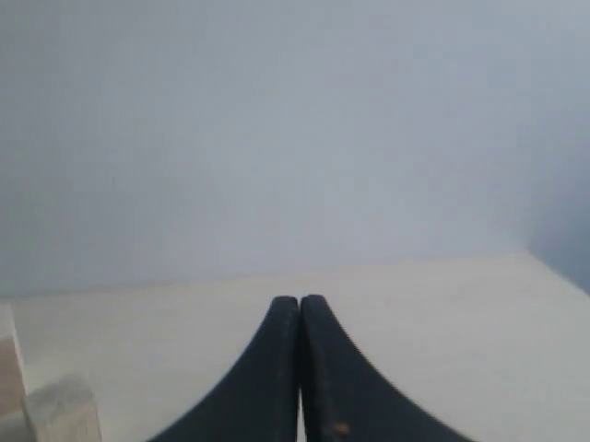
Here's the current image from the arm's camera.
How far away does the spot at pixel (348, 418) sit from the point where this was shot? ~6.6 centimetres.
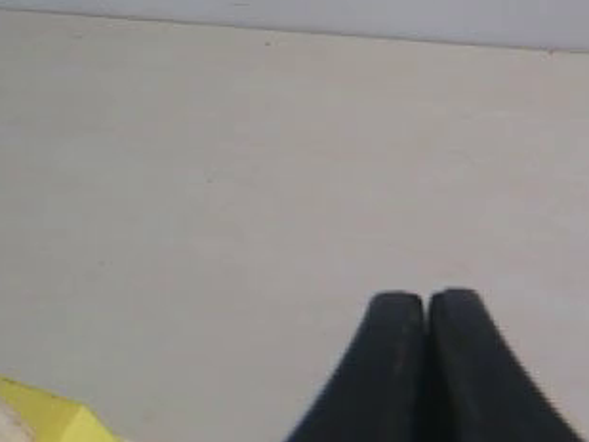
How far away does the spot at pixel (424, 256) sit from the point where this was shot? ~48.1 centimetres.
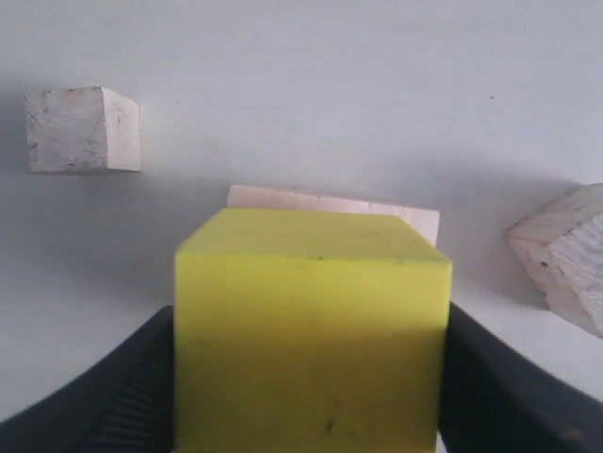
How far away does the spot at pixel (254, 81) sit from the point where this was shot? ~25.4 centimetres.
